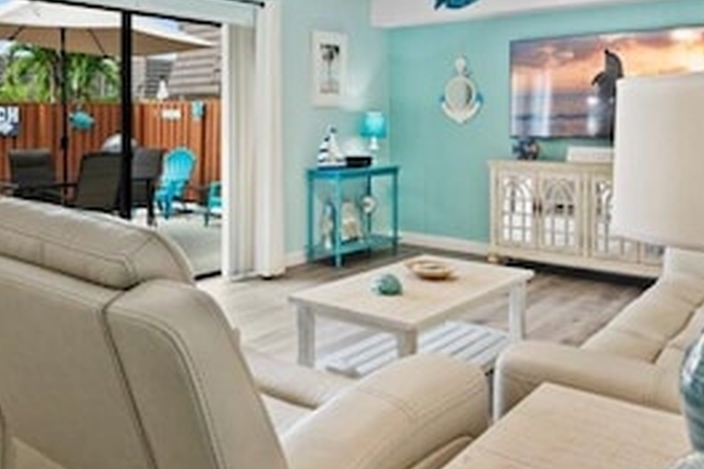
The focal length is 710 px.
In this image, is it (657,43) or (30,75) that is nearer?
(30,75)

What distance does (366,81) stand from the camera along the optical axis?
6.42 meters

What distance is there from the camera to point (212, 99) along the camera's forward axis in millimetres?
6231

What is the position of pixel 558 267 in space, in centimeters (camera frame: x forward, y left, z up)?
(592, -154, -19)

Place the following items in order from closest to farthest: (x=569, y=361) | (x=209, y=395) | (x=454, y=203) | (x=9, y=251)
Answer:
(x=209, y=395), (x=9, y=251), (x=569, y=361), (x=454, y=203)

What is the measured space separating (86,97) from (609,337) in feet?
11.9

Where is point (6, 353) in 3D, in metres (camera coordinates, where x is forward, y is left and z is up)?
(1.42, 0.70, -0.23)

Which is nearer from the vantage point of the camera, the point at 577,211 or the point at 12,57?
the point at 12,57

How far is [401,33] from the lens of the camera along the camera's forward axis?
6.57 meters

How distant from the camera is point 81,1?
393 cm

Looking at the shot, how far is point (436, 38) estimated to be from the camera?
21.0 feet

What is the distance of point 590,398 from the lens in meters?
1.66

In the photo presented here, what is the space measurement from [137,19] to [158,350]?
3.99 meters

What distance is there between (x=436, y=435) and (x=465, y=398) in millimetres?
132

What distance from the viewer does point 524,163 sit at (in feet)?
18.6

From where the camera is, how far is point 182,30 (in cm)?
516

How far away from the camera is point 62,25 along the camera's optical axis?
173 inches

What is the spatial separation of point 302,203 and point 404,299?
2.81 m

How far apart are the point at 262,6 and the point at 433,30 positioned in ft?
6.16

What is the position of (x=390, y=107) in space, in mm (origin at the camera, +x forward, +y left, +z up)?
(6762, -336, 1236)

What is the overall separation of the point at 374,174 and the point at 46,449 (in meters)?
4.83

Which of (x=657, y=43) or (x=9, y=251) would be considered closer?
(x=9, y=251)

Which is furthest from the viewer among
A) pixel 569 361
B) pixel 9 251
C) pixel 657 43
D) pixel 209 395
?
pixel 657 43
